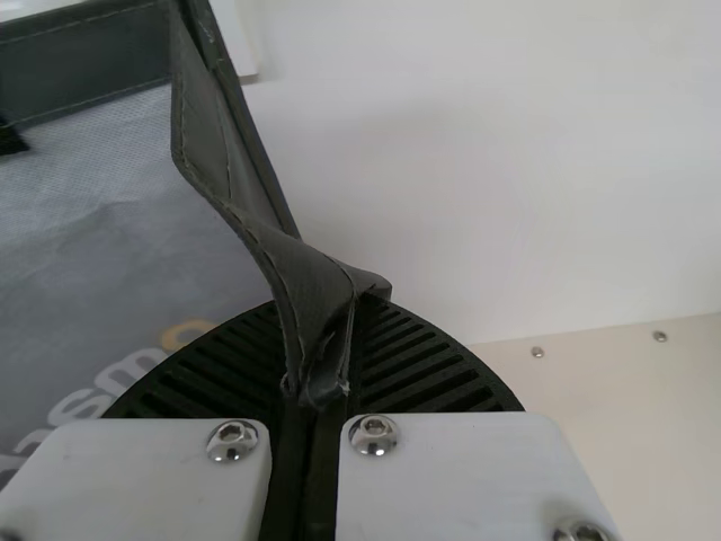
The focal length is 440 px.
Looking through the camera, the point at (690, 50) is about 0.26 meters away.
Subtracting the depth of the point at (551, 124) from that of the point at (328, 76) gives -0.04 meters.
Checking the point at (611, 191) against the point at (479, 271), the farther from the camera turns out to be the point at (479, 271).
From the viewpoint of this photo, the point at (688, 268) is 0.44 meters away.
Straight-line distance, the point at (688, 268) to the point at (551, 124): 0.27 meters.
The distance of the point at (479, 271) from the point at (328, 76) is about 0.23 meters.
